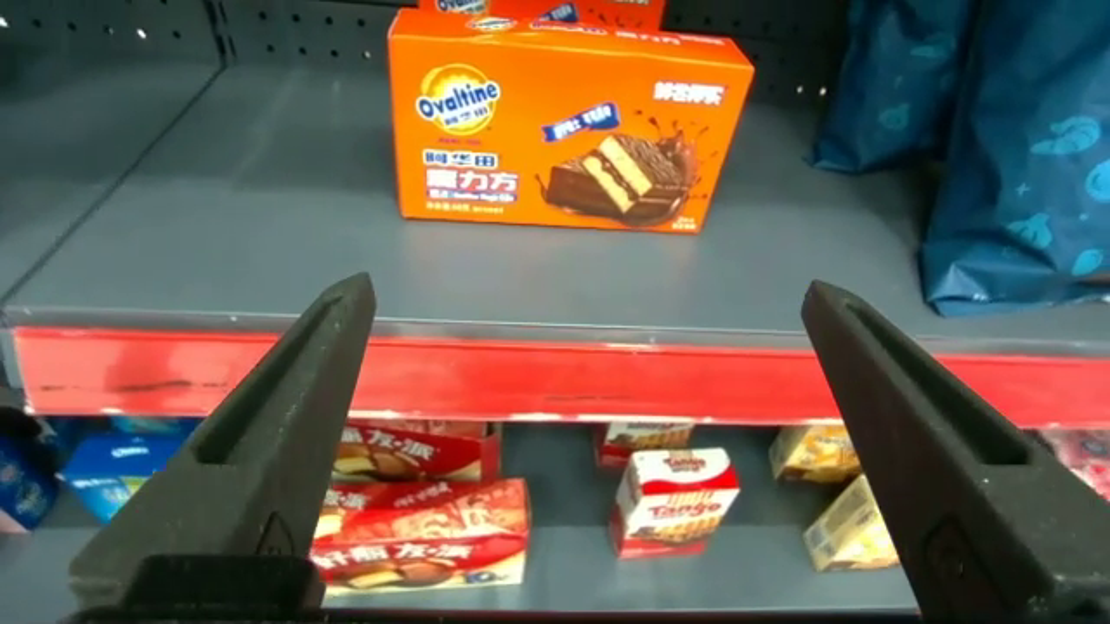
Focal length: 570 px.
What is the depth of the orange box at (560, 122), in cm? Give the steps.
Real size ≈ 17.3 cm
Edge pixels: (395, 113), (732, 132)
Size in the image = √((732 - 395)² + (132 - 113)²) = 338 px
Depth = focal length · real size / size in the image = 570 · 17.3 / 338 = 29.2 cm
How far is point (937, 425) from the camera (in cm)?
8.2
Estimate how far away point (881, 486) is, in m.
0.094
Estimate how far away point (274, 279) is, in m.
0.281
